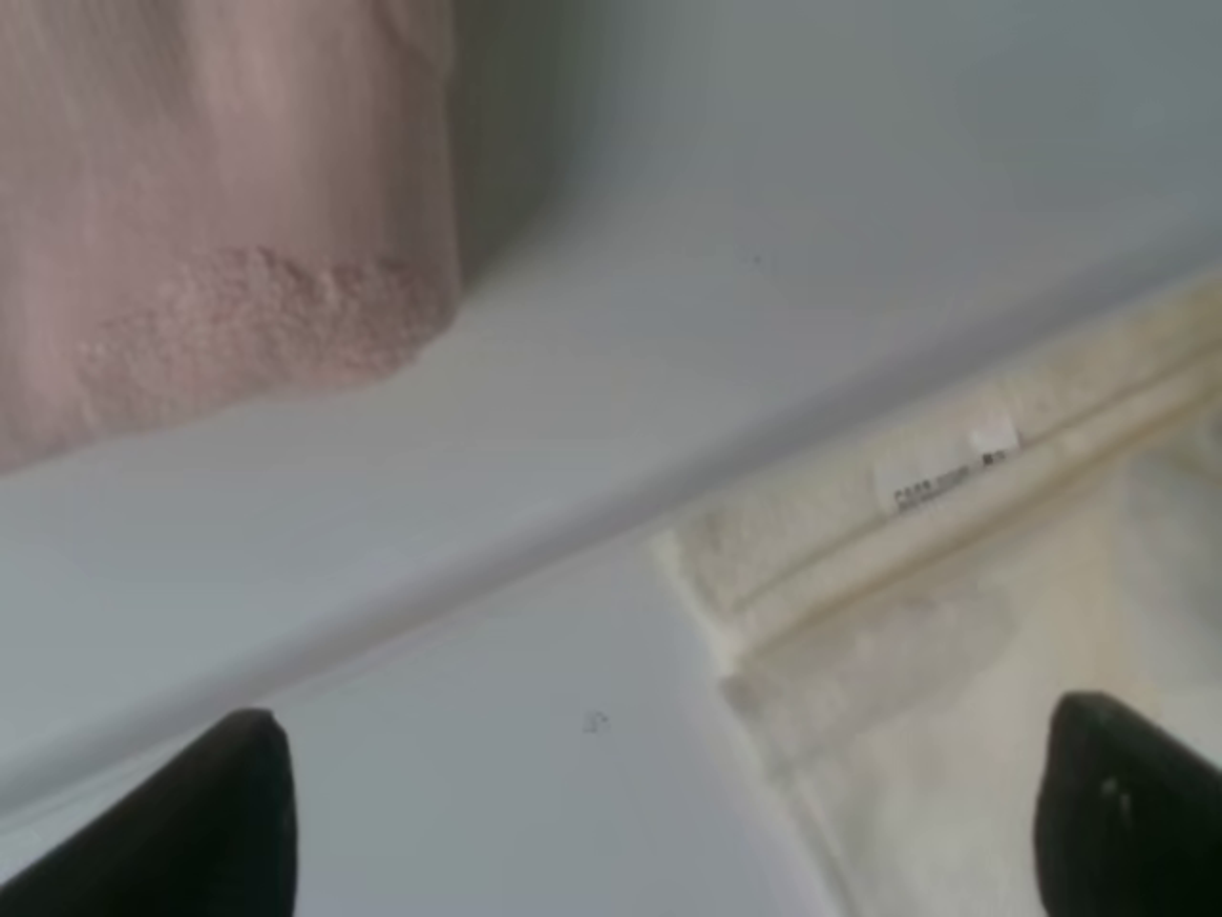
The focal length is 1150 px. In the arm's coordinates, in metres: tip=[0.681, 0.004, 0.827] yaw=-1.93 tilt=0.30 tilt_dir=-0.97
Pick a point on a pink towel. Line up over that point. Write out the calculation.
Pink towel: at (226, 209)
Where the gripper would land: (554, 553)
Gap right in the picture ~ -0.046 m
Gap up in the picture ~ 0.059 m
Picture right, in the arm's axes = (cos(yaw), sin(yaw)) = (cos(-1.93), sin(-1.93)) = (-0.352, -0.936)
Picture up, in the arm's axes = (-sin(yaw), cos(yaw)) = (0.936, -0.352)
Move = gap right * picture right + gap up * picture up = -0.046 * (-0.352, -0.936) + 0.059 * (0.936, -0.352) = (0.071, 0.022) m
Goal = tip + move = (0.681, 0.004) + (0.071, 0.022) = (0.752, 0.026) m
Distance to move = sqrt(0.071**2 + 0.022**2) = 0.074 m
Lined up to begin with (within 0.02 m)? 0.074 >= 0.02, so no
